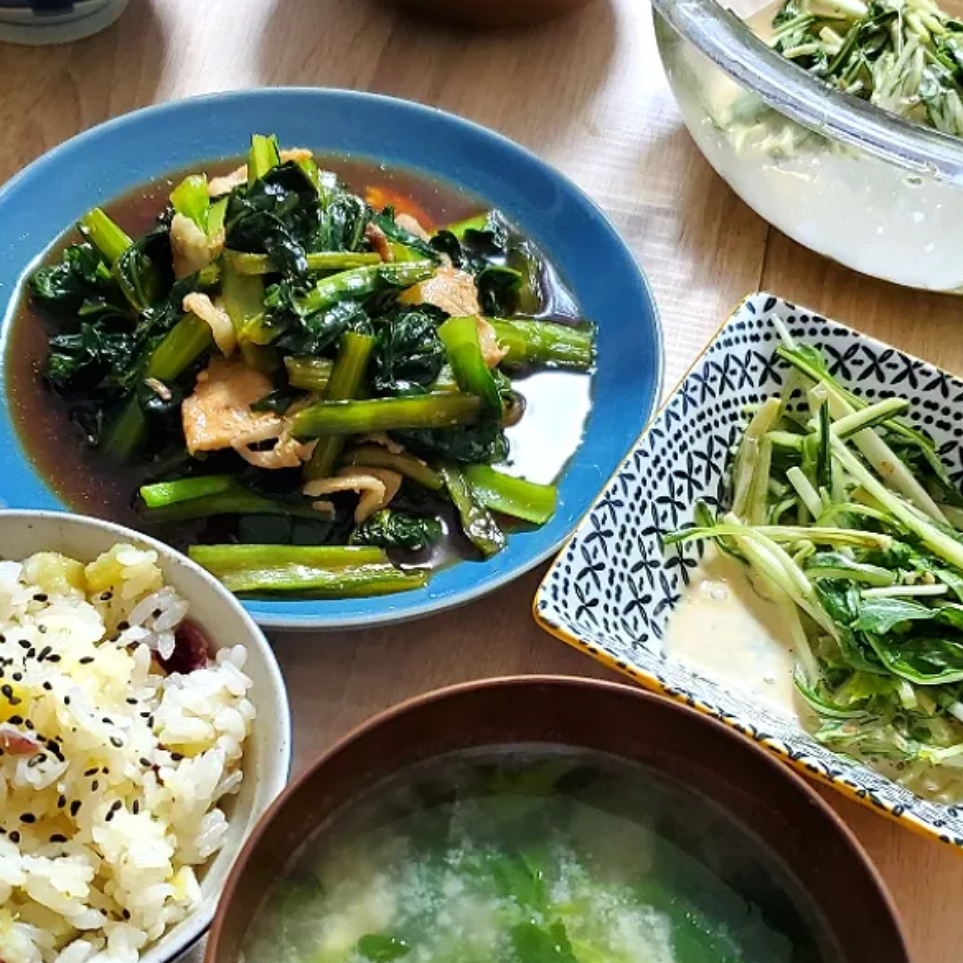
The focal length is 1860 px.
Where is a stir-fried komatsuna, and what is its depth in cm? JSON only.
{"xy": [307, 371], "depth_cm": 41.8}
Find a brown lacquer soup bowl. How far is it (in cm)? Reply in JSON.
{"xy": [739, 850], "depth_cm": 31.9}
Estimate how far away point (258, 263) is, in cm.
42.3
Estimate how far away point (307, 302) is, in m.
0.420
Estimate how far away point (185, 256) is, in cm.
43.3
